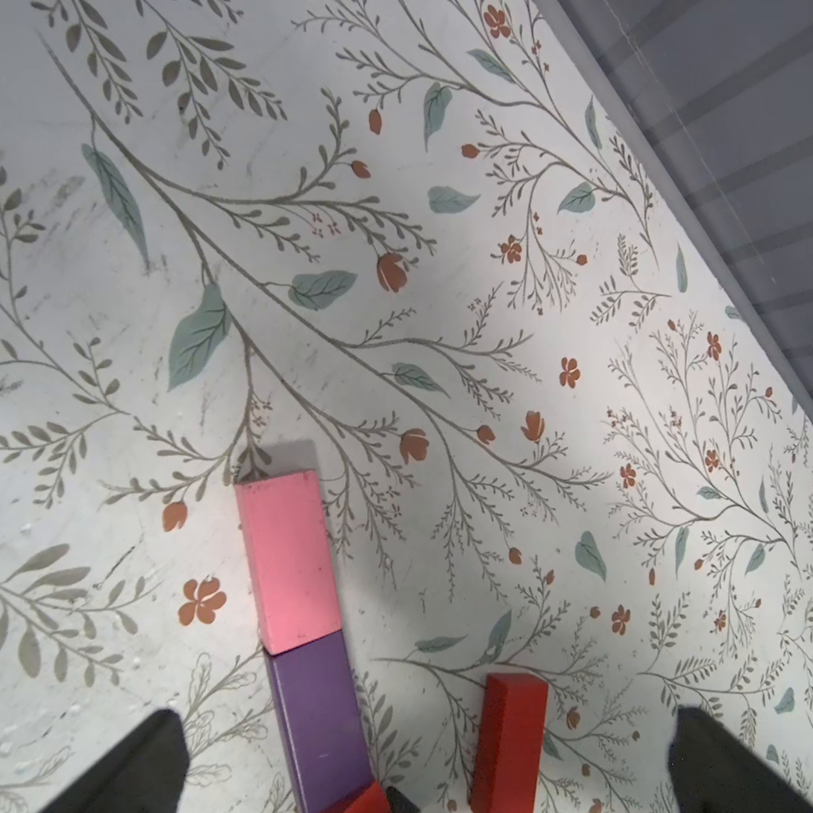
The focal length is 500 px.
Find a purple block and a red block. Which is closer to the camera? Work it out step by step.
Purple block: at (317, 712), depth ≈ 19.0 cm
Red block: at (517, 693), depth ≈ 24.0 cm
Depths: 19.0 < 24.0
Closer to the camera: purple block
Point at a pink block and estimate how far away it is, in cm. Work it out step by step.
Pixel: (283, 512)
Edge pixels: (276, 478), (304, 643)
Size in the image = √((304 − 276)² + (643 − 478)²) = 167 px
Physical size ≈ 5.9 cm
Depth = focal length × physical size / size in the image = 500 × 5.9 / 167 = 17.7 cm
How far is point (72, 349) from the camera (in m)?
0.165
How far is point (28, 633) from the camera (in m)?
0.158
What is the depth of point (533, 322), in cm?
27.0
